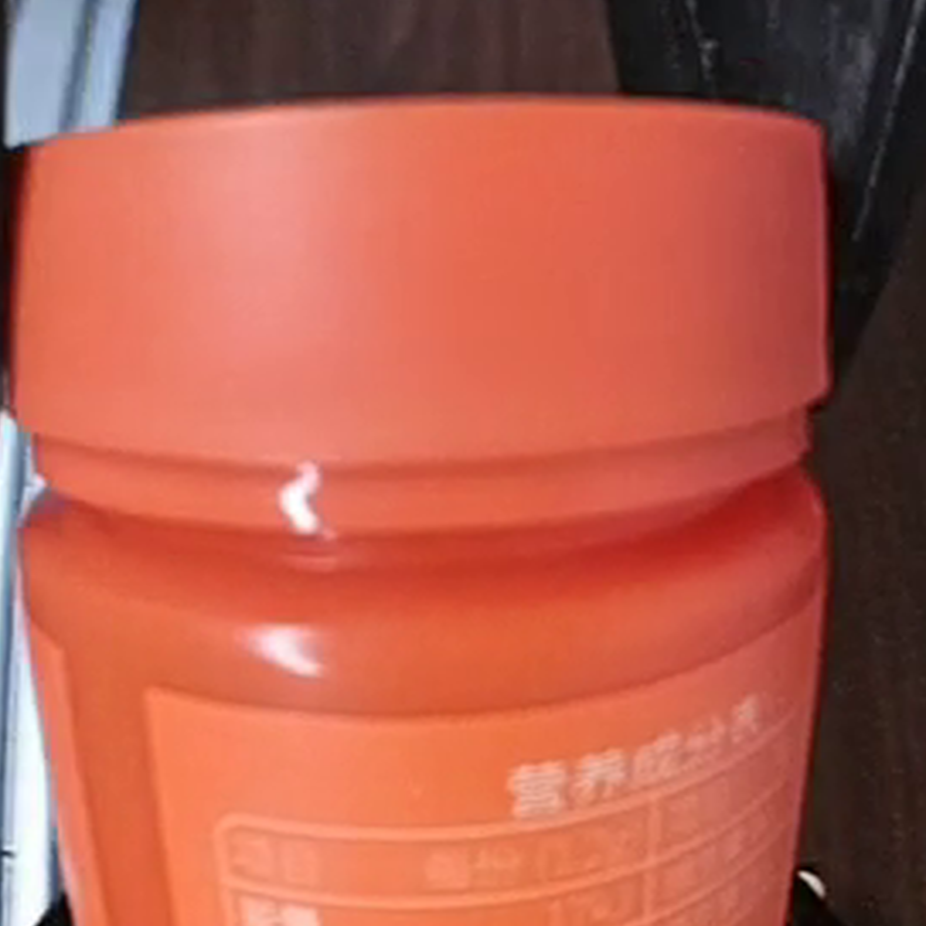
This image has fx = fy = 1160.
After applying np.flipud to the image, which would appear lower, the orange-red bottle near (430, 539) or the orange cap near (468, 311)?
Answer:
the orange cap
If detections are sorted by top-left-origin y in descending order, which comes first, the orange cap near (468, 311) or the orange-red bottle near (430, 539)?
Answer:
the orange-red bottle
